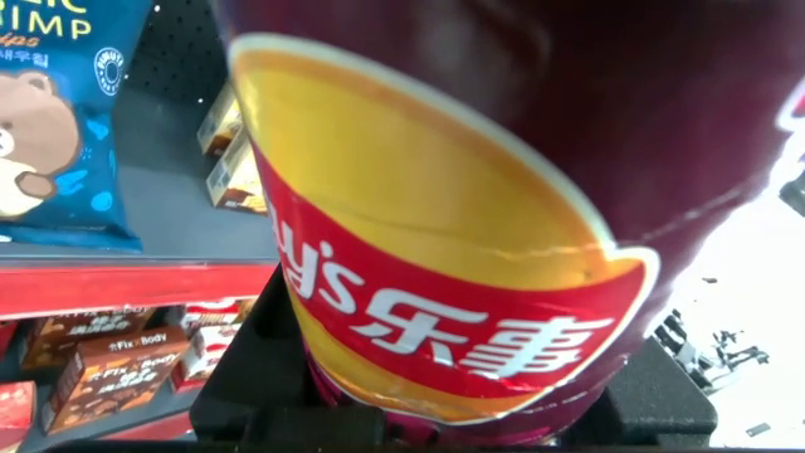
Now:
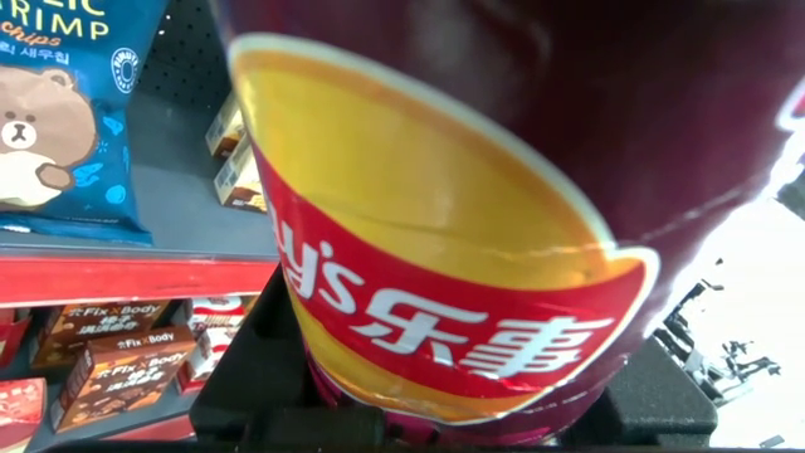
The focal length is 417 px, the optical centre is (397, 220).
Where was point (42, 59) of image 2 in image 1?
[18, 62]
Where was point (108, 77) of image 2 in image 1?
[92, 79]
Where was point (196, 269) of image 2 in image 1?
[188, 275]
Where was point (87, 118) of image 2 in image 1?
[69, 124]
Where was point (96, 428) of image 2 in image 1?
[89, 429]
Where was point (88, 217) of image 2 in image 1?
[73, 224]
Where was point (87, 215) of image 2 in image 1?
[72, 223]
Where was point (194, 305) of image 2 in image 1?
[187, 304]
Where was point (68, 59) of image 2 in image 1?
[47, 61]
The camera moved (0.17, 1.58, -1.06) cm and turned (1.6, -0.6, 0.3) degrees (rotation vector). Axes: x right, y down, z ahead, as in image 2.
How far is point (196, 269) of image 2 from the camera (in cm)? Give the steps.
In image 1: (188, 275)
Lens distortion: small
Without the rotation = (188, 275) rotated by (-1.6, 0.6, -0.3) degrees = (193, 288)
Disparity in y = 288 - 269 = 19 px
Pixels from centre = 288 - 220 = 68 px
Depth = (focal length * move down - pixels from centre * move ahead) / disparity = (417 * 1.58 - 68 * (-1.06)) / 19 = (658.86 - (-72.08)) / 19 = 730.94 / 19 = 38.5 cm
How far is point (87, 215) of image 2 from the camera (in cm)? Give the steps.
In image 1: (72, 223)
Lens distortion: small
Without the rotation = (72, 223) rotated by (-1.6, 0.6, -0.3) degrees = (79, 236)
Disparity in y = 236 - 215 = 21 px
Pixels from centre = 236 - 220 = 16 px
Depth = (focal length * move down - pixels from centre * move ahead) / disparity = (417 * 1.58 - 16 * (-1.06)) / 21 = (658.86 - (-16.96)) / 21 = 675.82 / 21 = 32.2 cm
